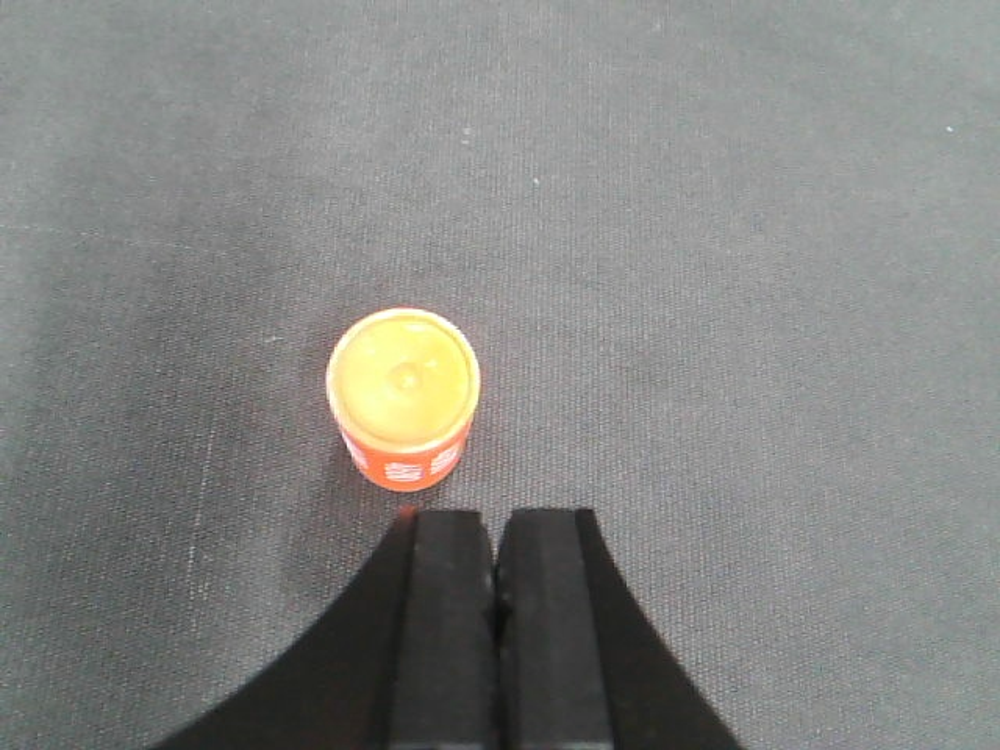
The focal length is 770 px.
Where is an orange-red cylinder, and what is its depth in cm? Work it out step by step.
Position in the image: (403, 397)
Edge pixels: (340, 428), (478, 366)
Apparent span = sqrt((478 - 340)**2 + (428 - 366)**2) = 151 px
Real span ~ 4.4 cm
Depth = focal length * real span / apparent span = 770 * 4.4 / 151 = 22.4 cm
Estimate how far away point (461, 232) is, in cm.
32.9
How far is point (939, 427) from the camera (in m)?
0.31
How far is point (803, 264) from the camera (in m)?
0.33
